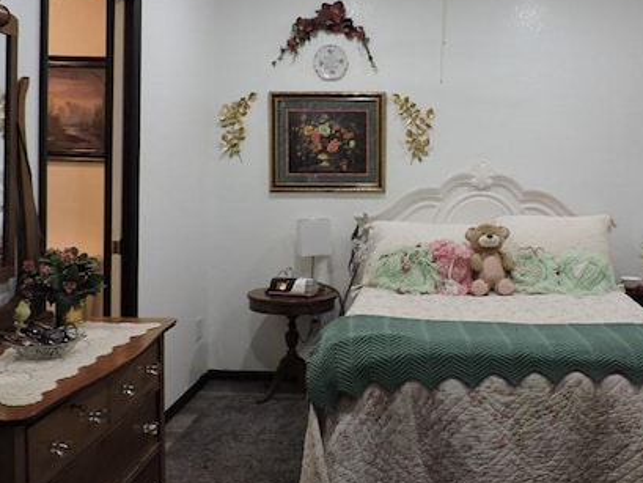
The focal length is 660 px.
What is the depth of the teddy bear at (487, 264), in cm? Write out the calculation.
Edge pixels: (487, 223), (493, 293)
Real size ≈ 37.4 cm
Size in pixels = √((493 − 487)² + (293 − 223)²) = 70 px
Distance from the camera = focal length × real size ÷ size in pixels = 660 × 37.4 ÷ 70 = 352.6 cm
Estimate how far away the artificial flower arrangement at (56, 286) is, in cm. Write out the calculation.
Edge pixels: (18, 286), (103, 286)
Real size ≈ 25.3 cm
Size in pixels = 103 − 18 = 85 px
Distance from the camera = focal length × real size ÷ size in pixels = 660 × 25.3 ÷ 85 = 196.4 cm
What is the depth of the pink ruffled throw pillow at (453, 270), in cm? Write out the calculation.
Edge pixels: (450, 240), (450, 294)
Real size ≈ 28.6 cm
Size in pixels = 294 − 240 = 54 px
Distance from the camera = focal length × real size ÷ size in pixels = 660 × 28.6 ÷ 54 = 349.6 cm
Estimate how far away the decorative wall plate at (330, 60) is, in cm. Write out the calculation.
Edge pixels: (330, 43), (330, 81)
Real size ≈ 23.8 cm
Size in pixels = 81 − 43 = 38 px
Distance from the camera = focal length × real size ÷ size in pixels = 660 × 23.8 ÷ 38 = 413.4 cm
